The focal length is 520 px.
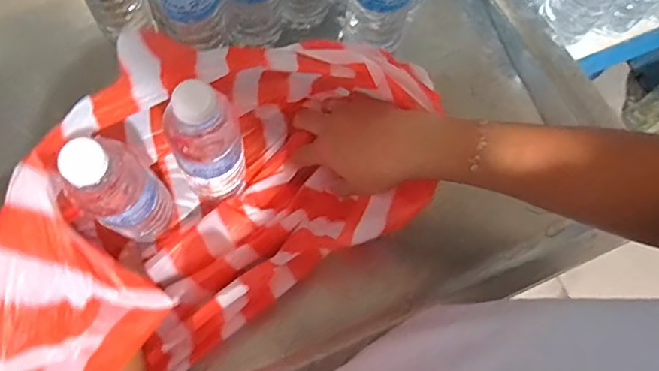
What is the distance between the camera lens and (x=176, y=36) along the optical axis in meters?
0.512

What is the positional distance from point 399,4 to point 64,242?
35.7 centimetres

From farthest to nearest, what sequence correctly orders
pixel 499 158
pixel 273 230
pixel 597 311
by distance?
pixel 273 230 → pixel 499 158 → pixel 597 311

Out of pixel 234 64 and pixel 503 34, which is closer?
pixel 234 64

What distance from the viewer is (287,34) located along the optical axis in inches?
23.61

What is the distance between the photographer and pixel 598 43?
27.70 inches

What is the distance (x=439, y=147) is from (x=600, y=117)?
0.281 meters

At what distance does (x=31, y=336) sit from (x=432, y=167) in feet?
1.022

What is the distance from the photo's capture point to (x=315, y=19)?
24.09 inches

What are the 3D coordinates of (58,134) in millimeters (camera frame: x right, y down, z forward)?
(-191, -36, 347)

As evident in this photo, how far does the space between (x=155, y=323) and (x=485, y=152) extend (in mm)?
283

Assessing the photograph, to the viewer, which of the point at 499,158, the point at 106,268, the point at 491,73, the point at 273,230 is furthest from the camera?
the point at 491,73

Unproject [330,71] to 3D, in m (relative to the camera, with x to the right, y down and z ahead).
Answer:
(-0.001, -0.095, 0.436)

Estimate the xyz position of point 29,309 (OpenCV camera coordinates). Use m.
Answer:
(-0.194, 0.080, 0.321)

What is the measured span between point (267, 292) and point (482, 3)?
1.386 ft

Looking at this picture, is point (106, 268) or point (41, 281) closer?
point (41, 281)

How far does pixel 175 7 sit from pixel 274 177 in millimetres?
191

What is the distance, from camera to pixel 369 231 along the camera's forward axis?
0.455 m

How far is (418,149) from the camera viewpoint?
1.356 ft

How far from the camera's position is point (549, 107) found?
1.980ft

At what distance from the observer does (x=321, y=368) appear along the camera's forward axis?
0.498 metres

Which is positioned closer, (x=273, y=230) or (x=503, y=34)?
(x=273, y=230)

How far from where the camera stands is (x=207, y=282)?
18.97 inches
